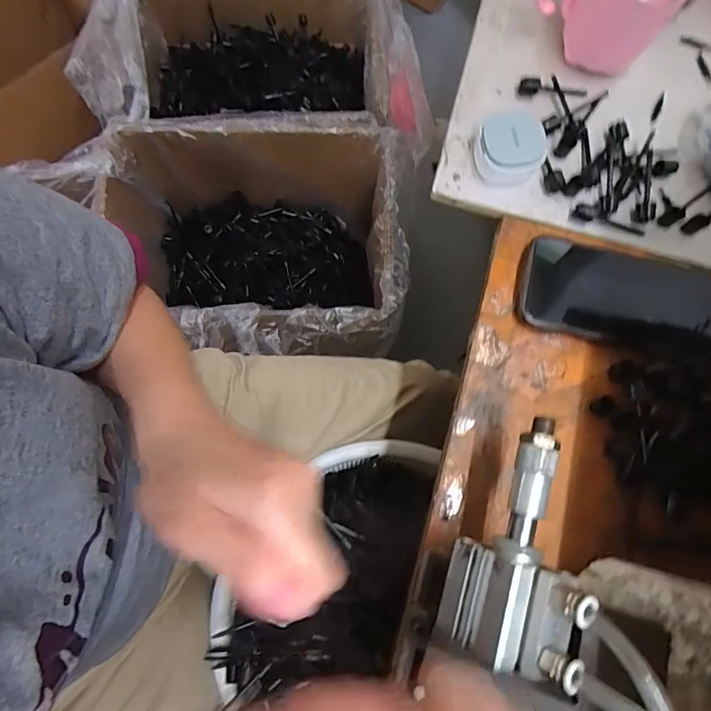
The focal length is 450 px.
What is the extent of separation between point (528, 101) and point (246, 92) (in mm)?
628

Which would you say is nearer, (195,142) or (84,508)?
(84,508)

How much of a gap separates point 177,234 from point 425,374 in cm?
60.8

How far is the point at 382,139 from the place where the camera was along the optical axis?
0.703 meters

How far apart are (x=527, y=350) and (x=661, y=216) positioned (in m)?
0.173

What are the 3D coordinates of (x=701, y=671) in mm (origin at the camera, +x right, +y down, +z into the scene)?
(203, 185, 267)

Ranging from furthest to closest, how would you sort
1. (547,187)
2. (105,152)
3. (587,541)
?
1. (105,152)
2. (547,187)
3. (587,541)

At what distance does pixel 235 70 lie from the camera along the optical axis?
903 millimetres

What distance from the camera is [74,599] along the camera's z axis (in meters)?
0.254

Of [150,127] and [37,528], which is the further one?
[150,127]

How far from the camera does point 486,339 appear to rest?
14.38 inches

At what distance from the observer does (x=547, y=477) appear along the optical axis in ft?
0.894

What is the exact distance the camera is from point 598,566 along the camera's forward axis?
0.310 meters

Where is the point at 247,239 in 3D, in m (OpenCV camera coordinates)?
(-0.202, -0.219, 0.856)

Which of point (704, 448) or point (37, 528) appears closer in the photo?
point (37, 528)

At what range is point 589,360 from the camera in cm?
35.7

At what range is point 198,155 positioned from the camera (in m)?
0.752

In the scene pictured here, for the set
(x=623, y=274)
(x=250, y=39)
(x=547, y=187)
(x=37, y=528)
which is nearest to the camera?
(x=37, y=528)

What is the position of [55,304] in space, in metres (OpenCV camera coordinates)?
(-0.154, -0.026, 0.233)

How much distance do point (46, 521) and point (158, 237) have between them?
73.9 cm

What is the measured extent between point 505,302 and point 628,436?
0.442 feet

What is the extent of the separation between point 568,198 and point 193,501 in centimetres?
37.8

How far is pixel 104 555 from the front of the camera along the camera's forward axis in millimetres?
274
